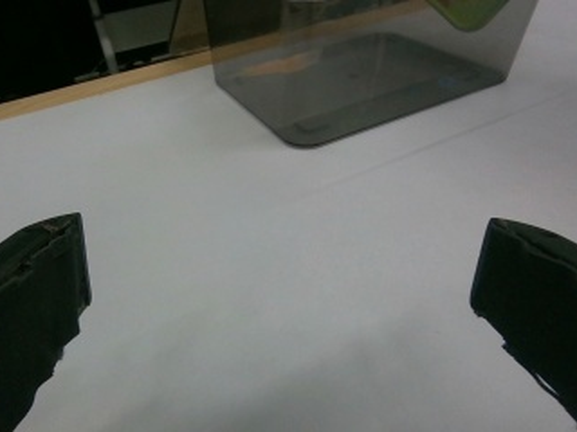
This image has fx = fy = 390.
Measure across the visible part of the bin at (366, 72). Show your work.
True size ≈ 25.2 cm
Edge pixels: (215, 73), (509, 73)
Apparent size = 509 - 215 = 294 px
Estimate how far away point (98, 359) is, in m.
0.170
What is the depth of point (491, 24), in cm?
28.5
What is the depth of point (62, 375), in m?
0.166
